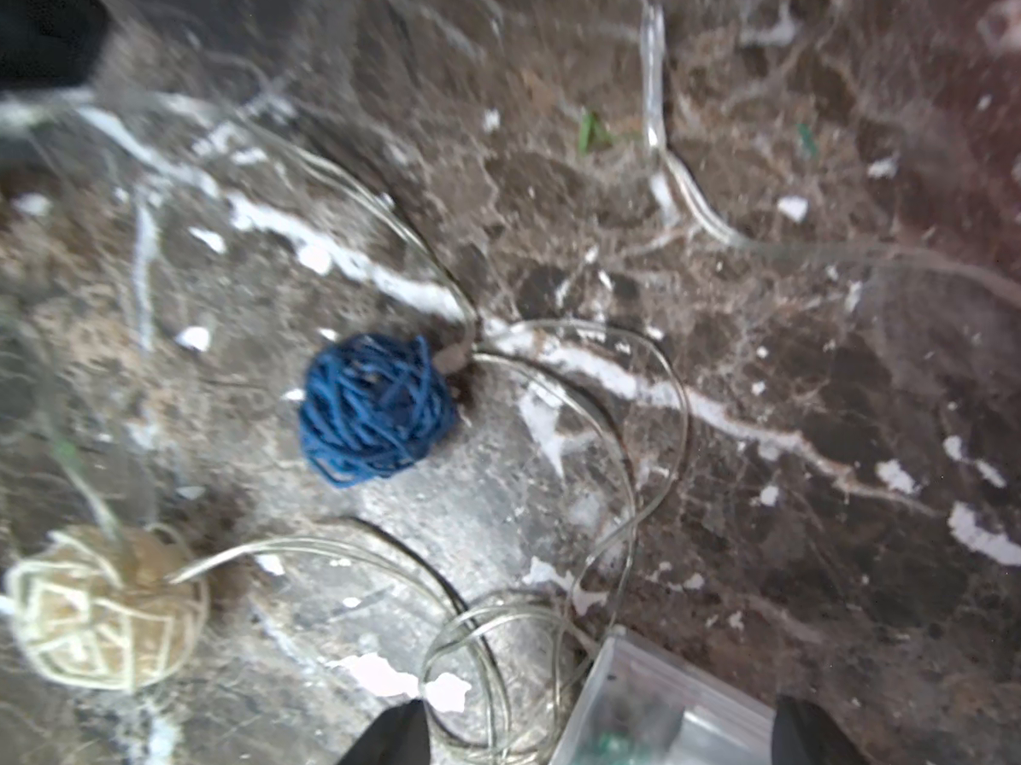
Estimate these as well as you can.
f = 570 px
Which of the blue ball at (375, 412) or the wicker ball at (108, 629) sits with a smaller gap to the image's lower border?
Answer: the wicker ball
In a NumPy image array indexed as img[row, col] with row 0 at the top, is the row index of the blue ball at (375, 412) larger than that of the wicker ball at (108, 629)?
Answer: no
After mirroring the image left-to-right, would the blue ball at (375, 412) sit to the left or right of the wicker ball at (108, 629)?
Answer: left
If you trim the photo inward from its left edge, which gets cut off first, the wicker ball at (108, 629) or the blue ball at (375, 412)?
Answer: the wicker ball
